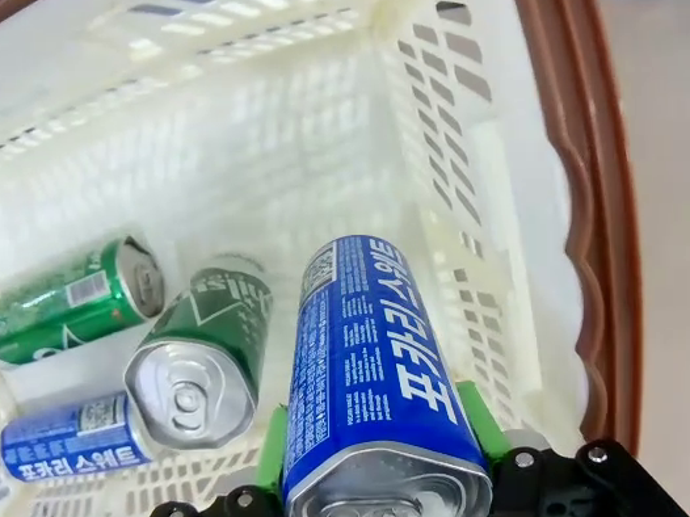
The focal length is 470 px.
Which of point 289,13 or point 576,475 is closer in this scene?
point 576,475

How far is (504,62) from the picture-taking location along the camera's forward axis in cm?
10.7

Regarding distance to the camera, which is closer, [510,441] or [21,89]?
[510,441]

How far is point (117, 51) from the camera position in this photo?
0.152 meters

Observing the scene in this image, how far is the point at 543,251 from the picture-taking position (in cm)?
11.7

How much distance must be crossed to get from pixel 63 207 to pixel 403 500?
279 mm

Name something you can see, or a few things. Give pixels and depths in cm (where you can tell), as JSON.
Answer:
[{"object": "slim blue metal can", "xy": [378, 379], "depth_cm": 11.7}, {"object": "cream slotted plastic basket", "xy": [491, 188]}]

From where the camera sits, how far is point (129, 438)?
10.39 inches

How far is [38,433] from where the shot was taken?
10.59 inches

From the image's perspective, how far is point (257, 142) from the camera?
0.901 ft

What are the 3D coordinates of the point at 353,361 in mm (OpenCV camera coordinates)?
(2, 28, 125)

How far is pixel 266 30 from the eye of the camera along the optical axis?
205 mm

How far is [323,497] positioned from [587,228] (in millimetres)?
87

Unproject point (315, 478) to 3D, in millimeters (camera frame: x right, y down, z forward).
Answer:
(-7, 49, 98)

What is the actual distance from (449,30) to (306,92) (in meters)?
0.142

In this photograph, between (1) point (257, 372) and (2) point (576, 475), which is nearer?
(2) point (576, 475)

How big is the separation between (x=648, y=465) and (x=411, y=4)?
1.460ft

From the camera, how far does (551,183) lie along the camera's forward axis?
0.330 feet
